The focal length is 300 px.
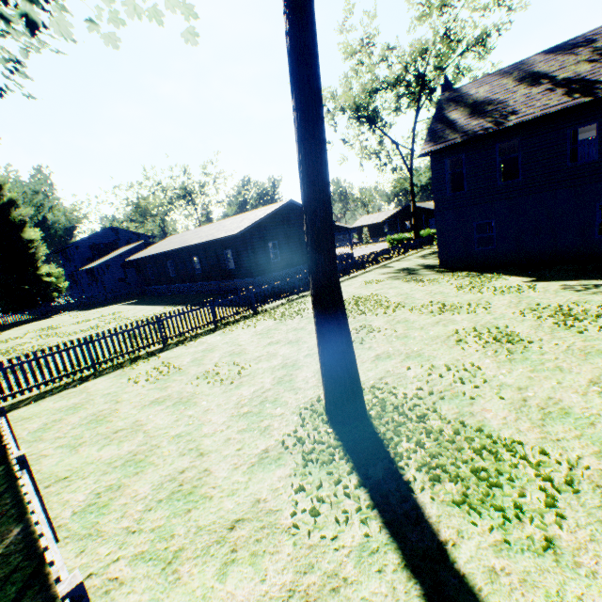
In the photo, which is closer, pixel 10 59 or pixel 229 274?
pixel 10 59

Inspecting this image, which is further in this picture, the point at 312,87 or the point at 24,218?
the point at 24,218

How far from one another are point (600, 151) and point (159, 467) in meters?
20.1

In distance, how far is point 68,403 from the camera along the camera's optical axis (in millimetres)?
8203

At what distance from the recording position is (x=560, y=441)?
402 cm

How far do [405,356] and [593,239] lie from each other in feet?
45.4

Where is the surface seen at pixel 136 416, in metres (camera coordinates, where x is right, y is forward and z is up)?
(-3.70, 6.79, -2.60)

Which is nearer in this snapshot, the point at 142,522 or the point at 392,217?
the point at 142,522

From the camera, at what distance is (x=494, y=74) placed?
18.6 meters

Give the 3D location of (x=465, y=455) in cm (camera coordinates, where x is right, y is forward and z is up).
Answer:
(222, 407, -209)

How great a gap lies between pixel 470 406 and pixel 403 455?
1.70 m

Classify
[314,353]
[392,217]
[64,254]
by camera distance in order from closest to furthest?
[314,353]
[64,254]
[392,217]

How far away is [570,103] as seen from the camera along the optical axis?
44.3 feet

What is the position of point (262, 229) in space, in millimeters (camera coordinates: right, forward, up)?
(-2990, 23625, 5648)

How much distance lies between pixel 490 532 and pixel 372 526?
3.82ft

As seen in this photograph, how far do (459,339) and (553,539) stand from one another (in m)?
5.27

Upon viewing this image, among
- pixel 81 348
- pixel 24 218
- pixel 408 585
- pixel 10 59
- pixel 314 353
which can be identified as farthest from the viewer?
pixel 24 218

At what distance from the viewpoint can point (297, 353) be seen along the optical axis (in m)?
8.91

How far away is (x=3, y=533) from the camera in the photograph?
4121 millimetres

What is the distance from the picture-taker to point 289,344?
9789 millimetres

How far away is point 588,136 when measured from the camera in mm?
20281

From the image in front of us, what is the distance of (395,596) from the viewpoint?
2.66 meters

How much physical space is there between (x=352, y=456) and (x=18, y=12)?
12.6 meters
